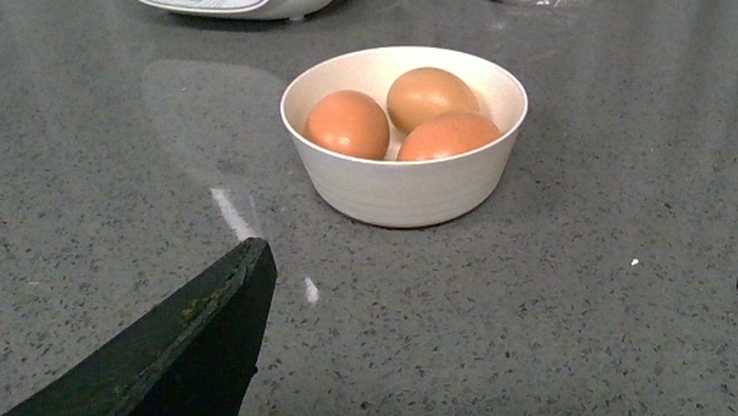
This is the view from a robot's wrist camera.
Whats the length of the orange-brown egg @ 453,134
Roughly 4.6cm.
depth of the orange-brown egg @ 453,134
25.8cm from the camera.
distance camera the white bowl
Close to 24.7cm.
